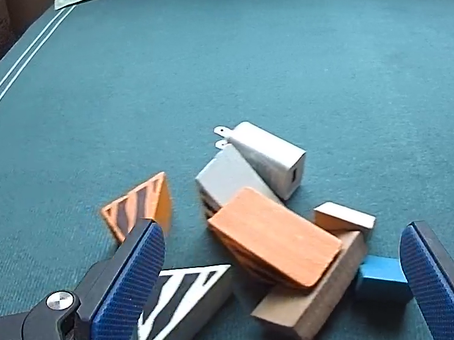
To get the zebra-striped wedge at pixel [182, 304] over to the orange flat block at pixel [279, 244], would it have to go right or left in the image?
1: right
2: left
1: right
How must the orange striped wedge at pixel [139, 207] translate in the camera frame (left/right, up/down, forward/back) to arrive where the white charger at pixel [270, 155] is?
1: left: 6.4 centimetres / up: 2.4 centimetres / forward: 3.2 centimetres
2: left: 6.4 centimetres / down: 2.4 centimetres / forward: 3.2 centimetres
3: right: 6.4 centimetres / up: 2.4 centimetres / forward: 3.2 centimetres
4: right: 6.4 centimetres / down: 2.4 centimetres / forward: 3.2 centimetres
3: right: 6.4 centimetres / up: 2.4 centimetres / forward: 3.2 centimetres
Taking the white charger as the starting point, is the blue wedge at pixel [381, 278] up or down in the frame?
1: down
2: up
1: down
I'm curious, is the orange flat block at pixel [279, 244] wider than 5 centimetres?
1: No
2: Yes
1: No
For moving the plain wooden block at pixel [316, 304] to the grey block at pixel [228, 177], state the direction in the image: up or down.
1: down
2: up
2: up
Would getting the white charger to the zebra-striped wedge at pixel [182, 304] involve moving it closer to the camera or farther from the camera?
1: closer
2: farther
1: closer
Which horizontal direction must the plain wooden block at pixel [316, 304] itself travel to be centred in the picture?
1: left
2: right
1: left
